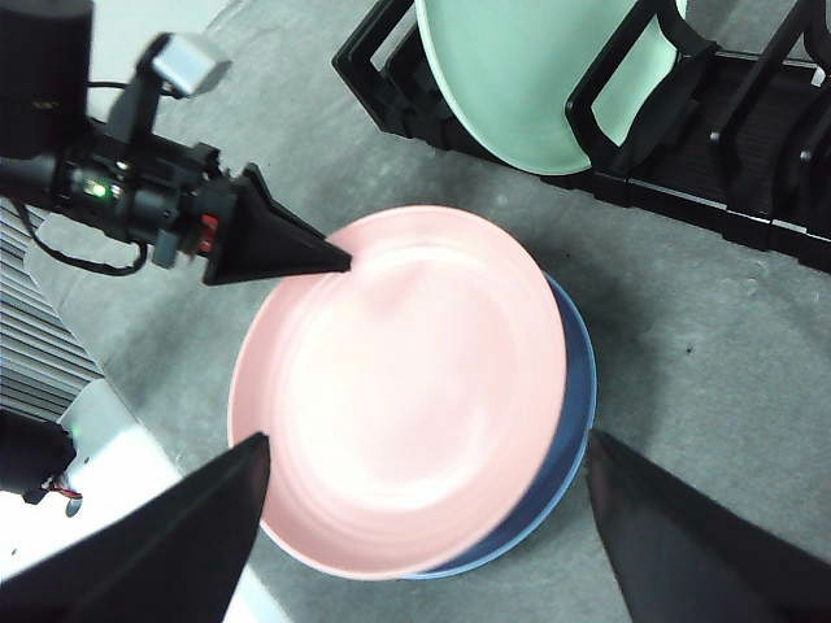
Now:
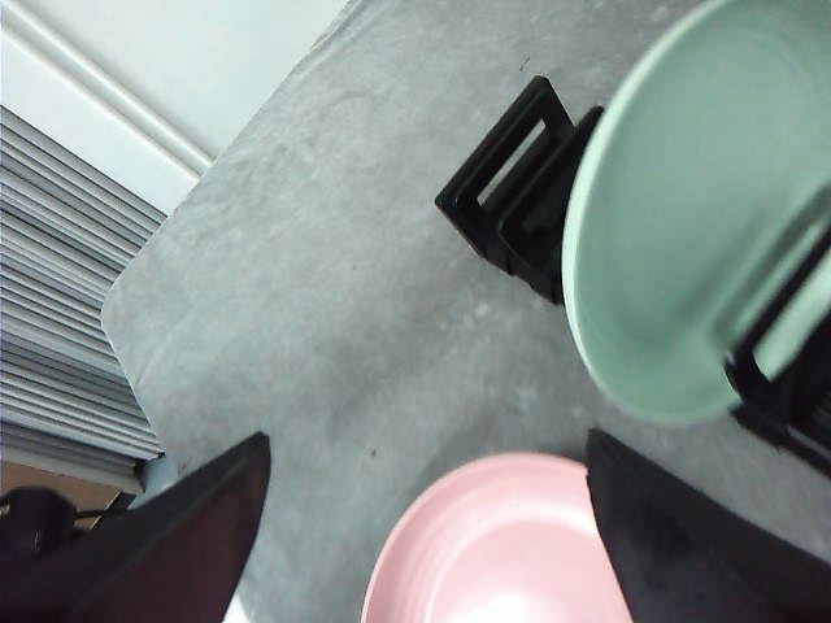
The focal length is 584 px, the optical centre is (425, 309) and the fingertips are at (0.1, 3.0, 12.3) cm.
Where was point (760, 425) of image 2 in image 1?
[609, 187]
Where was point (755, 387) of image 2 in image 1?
[598, 145]
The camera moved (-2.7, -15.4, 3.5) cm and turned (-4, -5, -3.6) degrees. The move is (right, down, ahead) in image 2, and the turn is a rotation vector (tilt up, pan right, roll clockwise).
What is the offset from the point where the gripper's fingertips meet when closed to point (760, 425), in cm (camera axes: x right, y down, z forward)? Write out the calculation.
Same point in image 1: (609, 187)
Lens distortion: small
With the camera's turn undone = (609, 187) rotated by (4, 5, 3.6) degrees = (680, 153)
Disparity in y = 153 - 425 = -272 px
Pixels from centre = 153 - 309 = -156 px
Depth = (focal length × move down - pixels from centre × move ahead) / disparity = (584 × (-15.4) - (-156) × 3.5) / (-272) = (-8993.6 - (-546)) / (-272) = -8447.6 / (-272) = 31.1 cm
Right of the camera ≈ 17.7 cm
Down from the camera ≈ 6.1 cm
Offset = (right, down, depth) - fingertips = (17.7, 6.1, 31.1) - (0.1, 3.0, 12.3) = (17.6, 3.1, 18.8) cm
Between the fingers? no
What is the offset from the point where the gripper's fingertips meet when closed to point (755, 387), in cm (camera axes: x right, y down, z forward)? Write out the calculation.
Same point in image 1: (598, 145)
Lens distortion: small
With the camera's turn undone = (598, 145) rotated by (4, 5, 3.6) degrees = (672, 108)
Disparity in y = 108 - 387 = -279 px
Pixels from centre = 108 - 309 = -201 px
Depth = (focal length × move down - pixels from centre × move ahead) / disparity = (584 × (-15.4) - (-201) × 3.5) / (-279) = (-8993.6 - (-703.5)) / (-279) = -8290.1 / (-279) = 29.7 cm
Right of the camera ≈ 16.6 cm
Down from the camera ≈ 3.9 cm
Offset = (right, down, depth) - fingertips = (16.6, 3.9, 29.7) - (0.1, 3.0, 12.3) = (16.5, 0.9, 17.4) cm
Between the fingers? no
